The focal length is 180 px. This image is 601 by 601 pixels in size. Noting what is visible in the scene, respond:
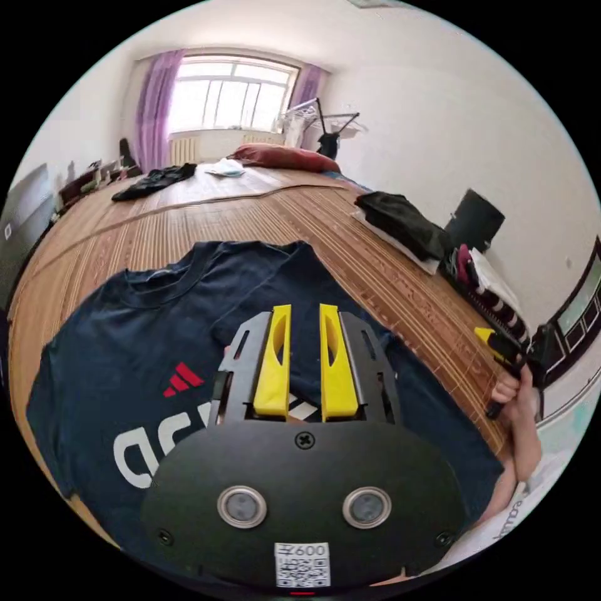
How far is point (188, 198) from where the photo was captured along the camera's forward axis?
51.5 centimetres

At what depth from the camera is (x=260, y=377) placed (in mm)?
74

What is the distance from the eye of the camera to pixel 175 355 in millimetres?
216

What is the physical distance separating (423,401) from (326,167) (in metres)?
1.53

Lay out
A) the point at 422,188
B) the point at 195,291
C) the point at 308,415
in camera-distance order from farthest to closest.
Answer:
the point at 422,188, the point at 195,291, the point at 308,415

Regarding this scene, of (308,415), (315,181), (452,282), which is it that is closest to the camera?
(308,415)

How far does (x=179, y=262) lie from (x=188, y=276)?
0.195 feet

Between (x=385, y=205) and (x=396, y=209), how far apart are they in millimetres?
40

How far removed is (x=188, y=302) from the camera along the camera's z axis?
10.78 inches

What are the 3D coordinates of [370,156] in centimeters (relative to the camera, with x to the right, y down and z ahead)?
(115.4, -251.6, 221.4)

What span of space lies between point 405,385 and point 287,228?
496 mm

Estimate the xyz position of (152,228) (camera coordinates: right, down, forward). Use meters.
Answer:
(-0.438, -0.225, 0.373)

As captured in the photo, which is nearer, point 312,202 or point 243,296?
point 243,296

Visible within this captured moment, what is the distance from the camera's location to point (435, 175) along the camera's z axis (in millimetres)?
1613

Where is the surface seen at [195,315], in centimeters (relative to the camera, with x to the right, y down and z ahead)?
(-17.7, 1.6, 26.1)

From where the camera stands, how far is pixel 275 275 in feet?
1.14

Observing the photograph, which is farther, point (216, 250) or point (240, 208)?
point (240, 208)

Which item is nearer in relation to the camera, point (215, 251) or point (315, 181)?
point (215, 251)

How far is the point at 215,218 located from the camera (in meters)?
0.45

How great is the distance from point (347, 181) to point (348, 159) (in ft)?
7.97

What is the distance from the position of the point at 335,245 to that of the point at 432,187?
103.15 inches

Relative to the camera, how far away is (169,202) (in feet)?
1.58

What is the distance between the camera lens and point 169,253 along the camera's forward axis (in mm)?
332
